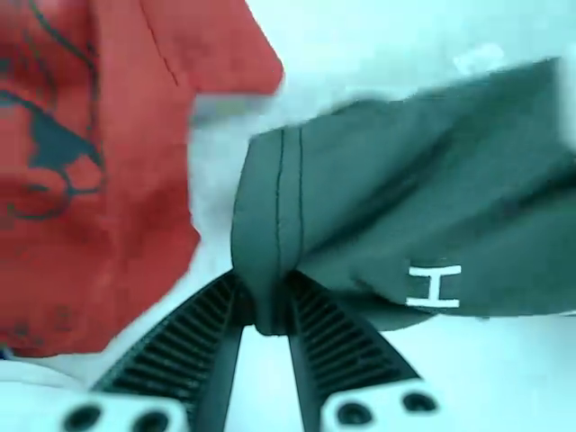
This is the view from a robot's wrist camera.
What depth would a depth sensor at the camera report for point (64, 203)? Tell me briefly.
Looking through the camera, point (64, 203) is about 17.8 centimetres away.
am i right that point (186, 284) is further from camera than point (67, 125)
yes
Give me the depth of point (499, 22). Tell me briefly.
Point (499, 22) has a depth from the camera of 17.3 centimetres.
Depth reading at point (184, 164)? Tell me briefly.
Relative to the camera, point (184, 164) sits at a depth of 17.5 centimetres.
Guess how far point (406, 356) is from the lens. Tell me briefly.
Looking through the camera, point (406, 356) is about 21.5 centimetres away.
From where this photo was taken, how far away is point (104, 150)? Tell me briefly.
The camera is separated from point (104, 150) by 16.2 centimetres.
